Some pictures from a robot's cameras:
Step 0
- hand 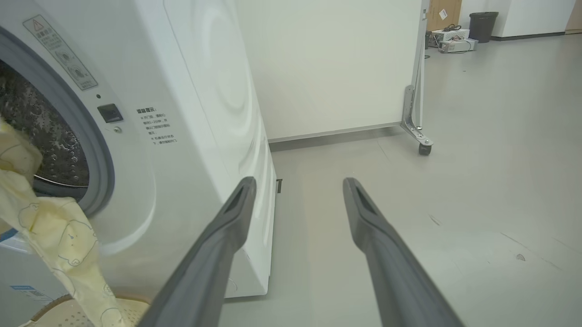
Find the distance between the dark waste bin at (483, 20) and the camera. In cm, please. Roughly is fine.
239

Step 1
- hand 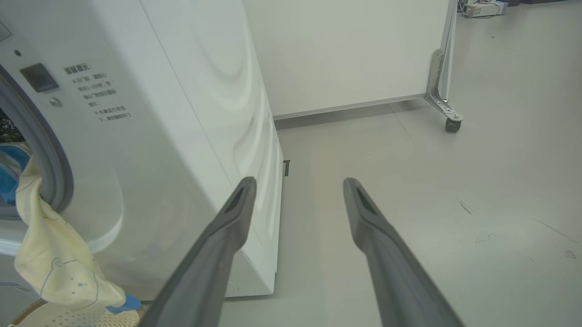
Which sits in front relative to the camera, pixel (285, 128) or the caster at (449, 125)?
caster at (449, 125)

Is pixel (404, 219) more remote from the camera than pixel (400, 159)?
No.

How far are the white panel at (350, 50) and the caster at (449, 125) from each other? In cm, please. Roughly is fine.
43

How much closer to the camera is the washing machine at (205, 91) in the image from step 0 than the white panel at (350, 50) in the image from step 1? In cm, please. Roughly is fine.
45

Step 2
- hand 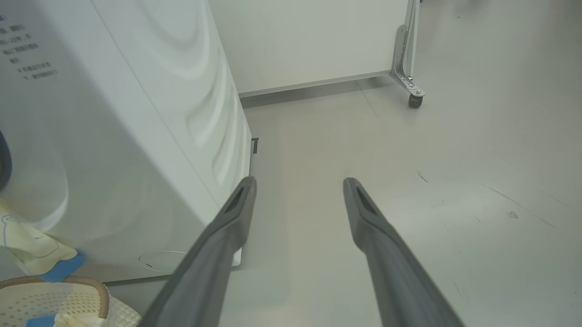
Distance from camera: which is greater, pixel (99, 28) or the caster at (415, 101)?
caster at (415, 101)

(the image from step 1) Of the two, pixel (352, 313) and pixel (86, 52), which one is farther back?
pixel (352, 313)

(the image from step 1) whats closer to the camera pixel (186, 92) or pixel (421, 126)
pixel (186, 92)

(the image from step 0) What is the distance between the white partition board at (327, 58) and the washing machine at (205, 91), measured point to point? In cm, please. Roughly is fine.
68

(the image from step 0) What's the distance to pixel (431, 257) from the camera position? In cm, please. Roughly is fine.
54

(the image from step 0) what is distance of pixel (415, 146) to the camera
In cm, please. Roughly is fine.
95

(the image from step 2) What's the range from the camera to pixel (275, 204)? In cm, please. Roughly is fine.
59

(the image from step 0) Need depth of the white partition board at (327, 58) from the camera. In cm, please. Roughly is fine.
83

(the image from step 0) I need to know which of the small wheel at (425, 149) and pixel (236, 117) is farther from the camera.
small wheel at (425, 149)

